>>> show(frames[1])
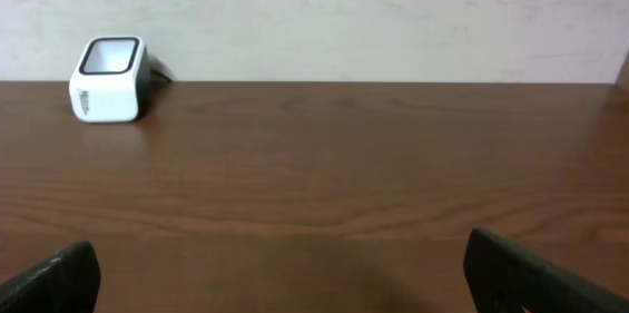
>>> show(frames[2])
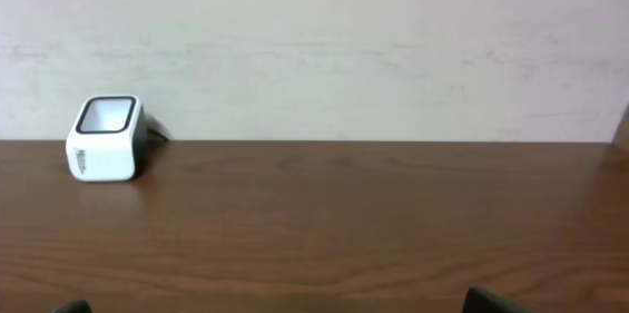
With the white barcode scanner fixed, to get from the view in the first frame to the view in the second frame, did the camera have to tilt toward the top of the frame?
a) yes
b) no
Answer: a) yes
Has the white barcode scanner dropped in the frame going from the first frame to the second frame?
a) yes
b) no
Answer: a) yes
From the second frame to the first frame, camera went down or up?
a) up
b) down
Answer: b) down
